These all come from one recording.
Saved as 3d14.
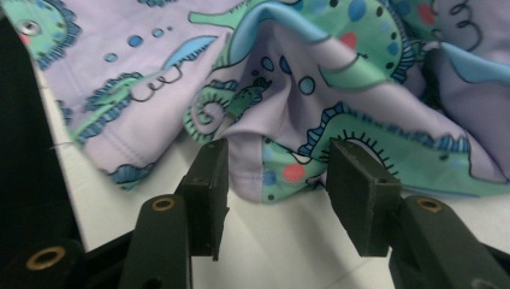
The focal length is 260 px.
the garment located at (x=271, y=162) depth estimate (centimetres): 11.6
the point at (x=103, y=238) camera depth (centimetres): 11.2
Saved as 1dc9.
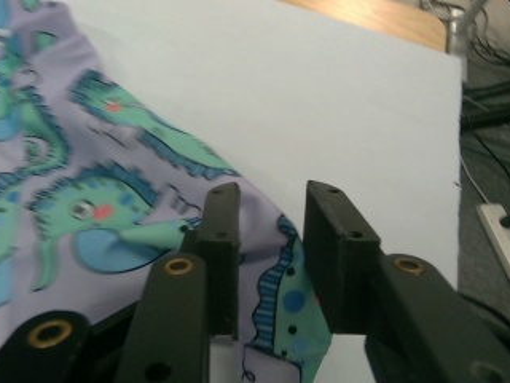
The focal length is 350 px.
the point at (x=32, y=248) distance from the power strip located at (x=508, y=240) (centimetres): 100.5
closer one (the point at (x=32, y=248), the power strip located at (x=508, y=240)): point at (x=32, y=248)
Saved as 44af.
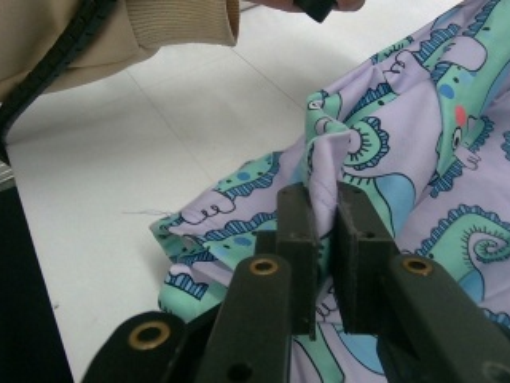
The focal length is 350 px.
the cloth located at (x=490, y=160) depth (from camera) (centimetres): 20.8
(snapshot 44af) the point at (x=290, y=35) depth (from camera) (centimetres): 33.5
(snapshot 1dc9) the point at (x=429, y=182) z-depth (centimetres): 19.7
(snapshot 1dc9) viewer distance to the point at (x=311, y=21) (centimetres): 26.0
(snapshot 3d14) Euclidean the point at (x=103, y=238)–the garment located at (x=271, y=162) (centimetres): 8.0
